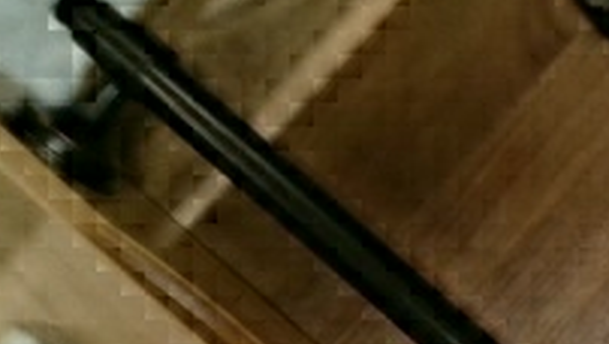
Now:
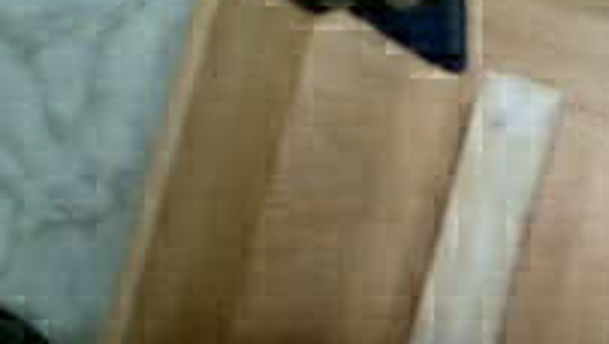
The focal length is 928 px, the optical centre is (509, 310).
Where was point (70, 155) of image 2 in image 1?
out of view
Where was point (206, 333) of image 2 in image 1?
out of view
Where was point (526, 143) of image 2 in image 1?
out of view
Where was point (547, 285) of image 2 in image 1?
out of view
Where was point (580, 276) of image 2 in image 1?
out of view
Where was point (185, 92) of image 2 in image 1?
out of view
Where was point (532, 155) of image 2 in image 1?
out of view
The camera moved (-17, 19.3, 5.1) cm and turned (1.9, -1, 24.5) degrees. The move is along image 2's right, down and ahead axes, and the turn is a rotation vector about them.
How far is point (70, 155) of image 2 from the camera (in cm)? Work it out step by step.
Match in image 1: out of view, so can't triangulate
Depth by eye ≈ 42.3 cm
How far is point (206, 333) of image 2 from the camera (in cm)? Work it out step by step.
Match in image 1: out of view, so can't triangulate
Depth by eye ≈ 36.5 cm
